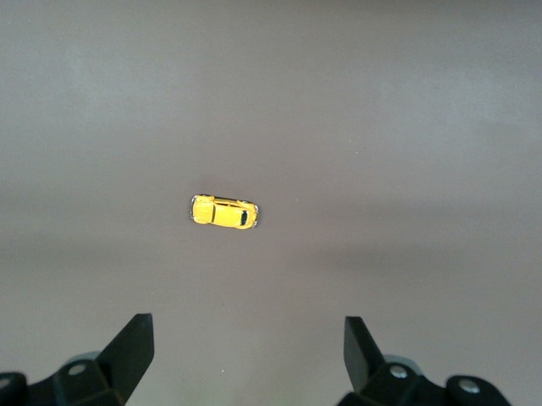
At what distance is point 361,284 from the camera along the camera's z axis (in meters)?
0.60

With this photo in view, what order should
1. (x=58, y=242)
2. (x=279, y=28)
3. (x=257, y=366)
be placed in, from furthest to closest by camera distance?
(x=257, y=366) > (x=58, y=242) > (x=279, y=28)

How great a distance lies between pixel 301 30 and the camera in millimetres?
508

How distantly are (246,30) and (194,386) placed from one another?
645 millimetres

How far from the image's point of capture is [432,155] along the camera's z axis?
0.56 metres

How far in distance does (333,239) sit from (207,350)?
0.32 m

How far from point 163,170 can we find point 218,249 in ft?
0.54

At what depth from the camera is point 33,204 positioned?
54.6 centimetres

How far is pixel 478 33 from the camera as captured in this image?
1.702 ft

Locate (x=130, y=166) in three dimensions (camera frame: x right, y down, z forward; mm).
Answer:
(-235, -63, 540)

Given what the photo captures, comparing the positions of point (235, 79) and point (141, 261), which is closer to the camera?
point (235, 79)

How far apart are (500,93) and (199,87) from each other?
0.50 metres

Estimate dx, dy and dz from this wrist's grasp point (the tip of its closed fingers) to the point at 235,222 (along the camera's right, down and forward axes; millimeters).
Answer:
(-50, -30, 369)

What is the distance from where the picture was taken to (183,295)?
59.1 centimetres

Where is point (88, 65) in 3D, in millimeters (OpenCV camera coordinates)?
(-288, -217, 506)

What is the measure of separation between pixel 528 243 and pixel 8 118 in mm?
916

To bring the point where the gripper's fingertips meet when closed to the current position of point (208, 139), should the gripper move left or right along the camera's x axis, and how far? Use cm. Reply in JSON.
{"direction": "left", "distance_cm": 9.5}

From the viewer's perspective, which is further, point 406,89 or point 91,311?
point 91,311

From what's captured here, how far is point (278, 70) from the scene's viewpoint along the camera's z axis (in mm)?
519

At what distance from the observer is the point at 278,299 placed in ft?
1.96

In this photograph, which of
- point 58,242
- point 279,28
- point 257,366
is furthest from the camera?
point 257,366

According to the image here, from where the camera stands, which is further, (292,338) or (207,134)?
(292,338)

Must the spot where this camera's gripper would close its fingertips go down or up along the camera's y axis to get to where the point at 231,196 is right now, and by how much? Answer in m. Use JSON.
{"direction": "up", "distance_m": 0.073}

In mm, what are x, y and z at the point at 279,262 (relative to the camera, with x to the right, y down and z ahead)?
(12, 104, 584)

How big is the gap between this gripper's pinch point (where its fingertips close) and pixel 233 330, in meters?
0.48

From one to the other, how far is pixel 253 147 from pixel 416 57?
29.9 cm

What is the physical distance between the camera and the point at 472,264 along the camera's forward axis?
1.962ft
